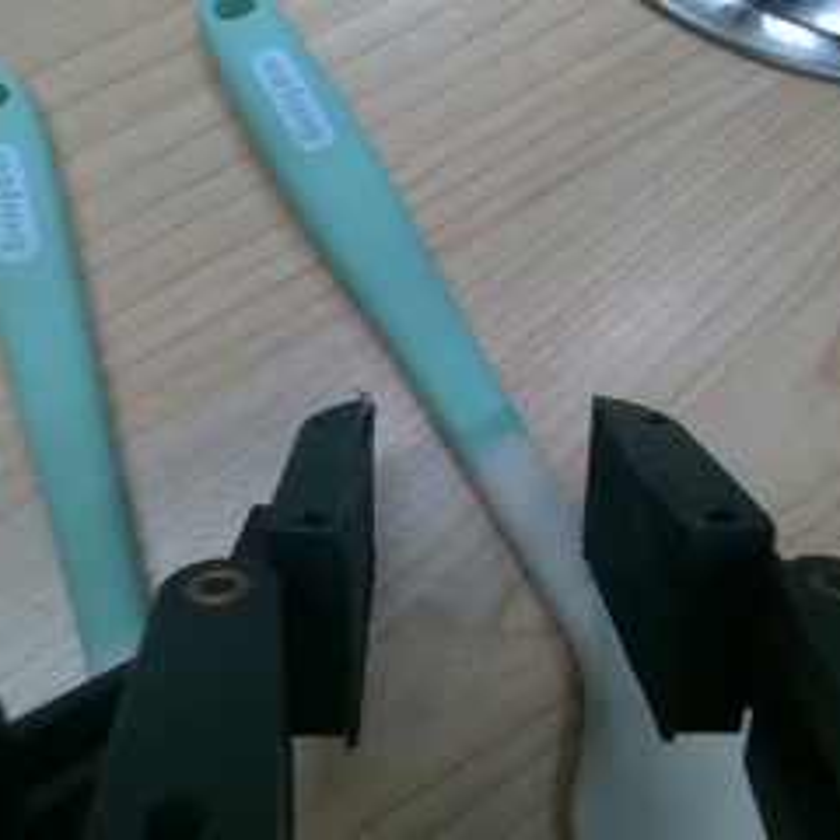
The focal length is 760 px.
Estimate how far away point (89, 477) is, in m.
0.113
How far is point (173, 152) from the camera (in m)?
0.139
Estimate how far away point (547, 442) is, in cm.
12.2
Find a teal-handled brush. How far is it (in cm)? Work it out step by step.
Location: (8, 166)
Edges: (12, 375), (94, 357)
Size in the image = √((94 - 12)² + (375 - 357)²) = 84 px
True size ≈ 1.3 cm
Depth = focal length × true size / size in the image = 760 × 1.3 / 84 = 11.8 cm
